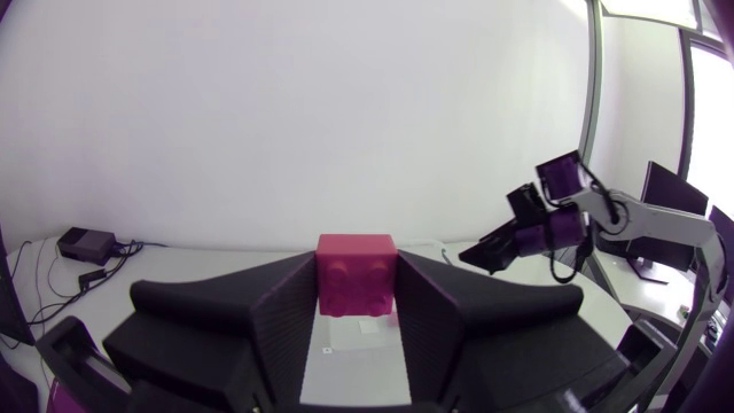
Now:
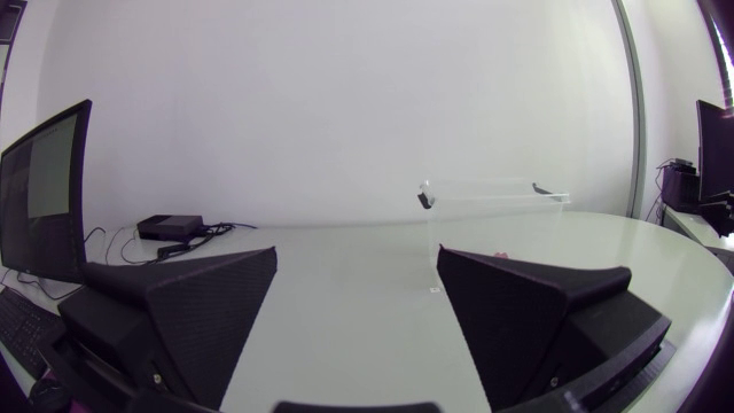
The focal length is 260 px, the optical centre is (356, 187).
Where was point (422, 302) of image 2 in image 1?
[316, 365]
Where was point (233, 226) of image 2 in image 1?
[144, 246]
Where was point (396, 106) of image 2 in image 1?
[310, 131]
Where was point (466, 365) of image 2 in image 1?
out of view
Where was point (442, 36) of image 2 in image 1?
[378, 52]
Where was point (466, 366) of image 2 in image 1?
out of view
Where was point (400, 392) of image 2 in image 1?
out of view
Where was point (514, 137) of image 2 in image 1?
[437, 170]
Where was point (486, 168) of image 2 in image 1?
[402, 200]
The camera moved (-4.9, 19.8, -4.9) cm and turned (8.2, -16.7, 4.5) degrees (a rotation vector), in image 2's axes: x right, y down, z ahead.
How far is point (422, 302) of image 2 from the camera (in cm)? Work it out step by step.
Same point in image 1: (316, 365)
Lens distortion: too large to triangulate
Estimated depth ≈ 40.6 cm
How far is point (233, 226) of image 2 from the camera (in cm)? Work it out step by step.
Same point in image 1: (144, 246)
Lens distortion: too large to triangulate
Estimated depth ≈ 80.2 cm
